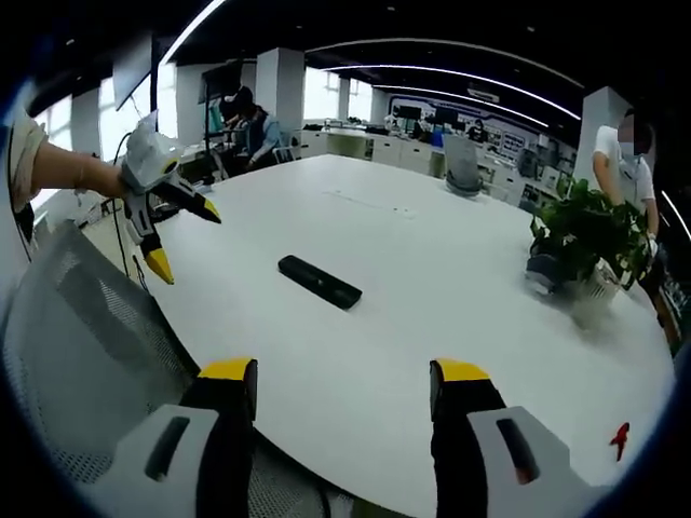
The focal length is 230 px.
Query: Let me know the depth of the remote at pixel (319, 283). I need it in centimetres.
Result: 34.3 cm
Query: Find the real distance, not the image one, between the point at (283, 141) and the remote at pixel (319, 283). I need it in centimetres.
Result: 225.3 cm
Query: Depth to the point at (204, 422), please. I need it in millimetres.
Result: 52 mm
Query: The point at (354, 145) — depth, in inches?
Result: 123.2 in
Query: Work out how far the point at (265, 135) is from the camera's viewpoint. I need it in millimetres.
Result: 1931 mm
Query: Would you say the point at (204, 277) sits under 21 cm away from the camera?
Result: no
